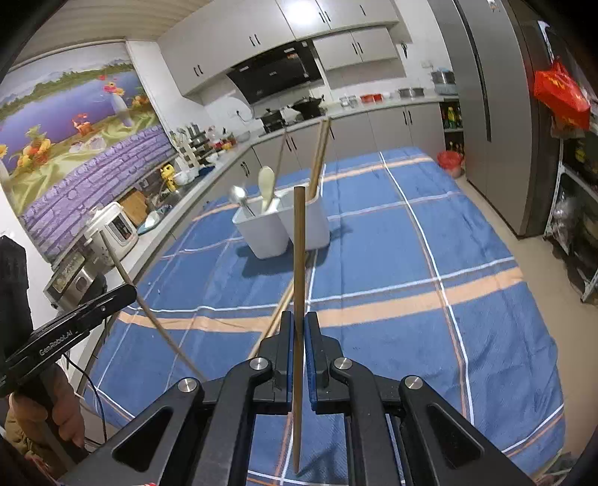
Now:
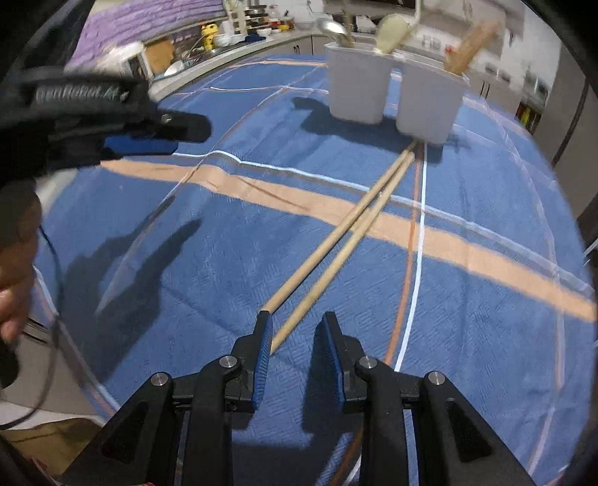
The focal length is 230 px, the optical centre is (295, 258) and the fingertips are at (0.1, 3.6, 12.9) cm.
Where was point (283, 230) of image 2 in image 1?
[242, 342]
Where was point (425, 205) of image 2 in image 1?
[310, 300]
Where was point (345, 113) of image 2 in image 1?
[264, 254]
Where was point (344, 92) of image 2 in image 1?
[258, 242]
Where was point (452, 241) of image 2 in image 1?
[332, 313]
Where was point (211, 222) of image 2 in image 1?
[208, 348]
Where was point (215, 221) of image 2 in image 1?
[210, 347]
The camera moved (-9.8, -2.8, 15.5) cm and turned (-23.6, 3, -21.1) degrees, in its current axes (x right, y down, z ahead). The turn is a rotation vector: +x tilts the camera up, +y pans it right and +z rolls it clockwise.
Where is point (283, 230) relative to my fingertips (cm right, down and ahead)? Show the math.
Match in image 1: (242, 342)
Lens distortion: too large to triangulate
Estimated depth ≈ 16.0 cm
Right of the camera = (x - centre x) * depth / focal length = (283 - 295) * 16.0 / 230 = -0.8 cm
Down from the camera = (y - centre y) * depth / focal length = (230 - 258) * 16.0 / 230 = -1.9 cm
From the fingertips = (right, down, depth) - fingertips = (-0.8, -1.9, 16.0) - (0.1, 3.6, 12.9) = (-0.9, -5.5, 3.1) cm
Between the fingers? no
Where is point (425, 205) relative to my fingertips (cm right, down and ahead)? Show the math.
Match in image 1: (310, 300)
Lens distortion: too large to triangulate
Estimated depth ≈ 16.3 cm
Right of the camera ≈ 10.7 cm
Down from the camera ≈ -4.4 cm
From the fingertips = (right, down, depth) - fingertips = (10.7, -4.4, 16.3) - (0.1, 3.6, 12.9) = (10.6, -8.0, 3.4) cm
Between the fingers? no
